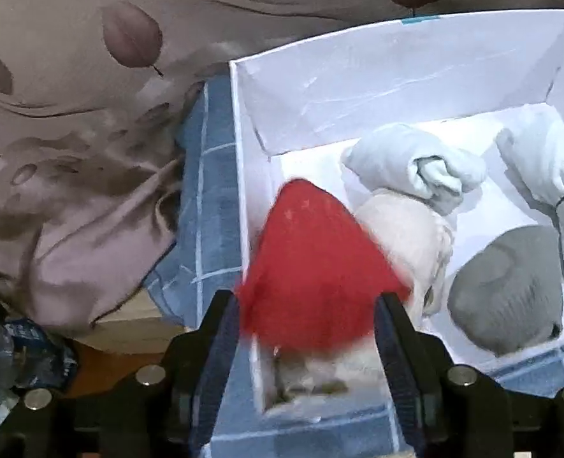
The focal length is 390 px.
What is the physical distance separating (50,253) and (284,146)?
18.11 inches

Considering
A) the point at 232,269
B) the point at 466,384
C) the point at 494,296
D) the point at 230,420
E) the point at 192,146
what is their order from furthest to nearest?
the point at 192,146
the point at 232,269
the point at 230,420
the point at 494,296
the point at 466,384

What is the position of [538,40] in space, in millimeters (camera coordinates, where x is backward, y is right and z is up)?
(-244, 211, 152)

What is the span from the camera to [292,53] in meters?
0.250

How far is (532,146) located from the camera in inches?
9.42

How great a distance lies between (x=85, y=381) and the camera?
0.748 m

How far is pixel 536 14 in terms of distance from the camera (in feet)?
0.735

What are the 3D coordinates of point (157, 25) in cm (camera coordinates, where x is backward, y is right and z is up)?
(-33.7, -12.6, 19.8)

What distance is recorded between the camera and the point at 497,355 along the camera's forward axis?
0.219 metres

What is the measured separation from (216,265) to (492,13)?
287 mm

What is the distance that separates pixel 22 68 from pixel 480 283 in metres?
0.427

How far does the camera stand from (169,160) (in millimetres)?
525

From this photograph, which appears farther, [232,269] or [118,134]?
[118,134]

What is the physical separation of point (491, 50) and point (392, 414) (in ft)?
0.913

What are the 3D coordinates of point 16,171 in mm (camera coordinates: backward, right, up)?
(-452, -371, 71)

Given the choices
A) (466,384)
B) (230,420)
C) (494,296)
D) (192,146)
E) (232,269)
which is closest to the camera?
(466,384)

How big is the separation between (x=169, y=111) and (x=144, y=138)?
0.177 feet

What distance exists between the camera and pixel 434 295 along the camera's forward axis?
0.780ft

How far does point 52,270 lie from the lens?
55.4 centimetres

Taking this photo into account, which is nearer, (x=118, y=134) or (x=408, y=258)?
(x=408, y=258)

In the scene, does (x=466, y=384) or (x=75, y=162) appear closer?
(x=466, y=384)

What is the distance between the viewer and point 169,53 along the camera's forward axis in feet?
1.219

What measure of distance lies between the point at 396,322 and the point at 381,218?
0.437 ft
